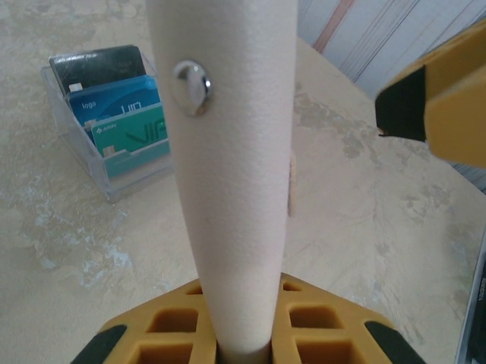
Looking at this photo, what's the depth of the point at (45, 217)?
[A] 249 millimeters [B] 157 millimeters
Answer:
A
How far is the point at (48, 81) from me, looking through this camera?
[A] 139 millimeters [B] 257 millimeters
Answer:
B
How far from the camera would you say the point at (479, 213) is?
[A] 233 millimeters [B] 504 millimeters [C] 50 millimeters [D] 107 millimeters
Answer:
B
